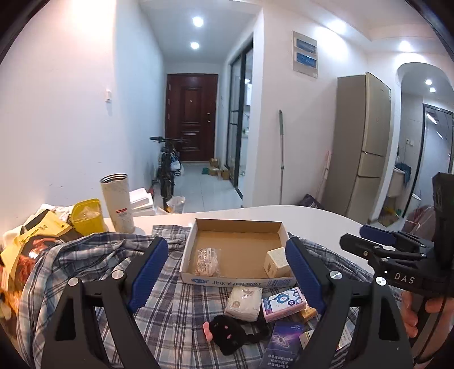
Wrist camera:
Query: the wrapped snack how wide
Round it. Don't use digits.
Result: Four centimetres
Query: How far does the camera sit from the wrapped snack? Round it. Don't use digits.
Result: Thirty-two centimetres
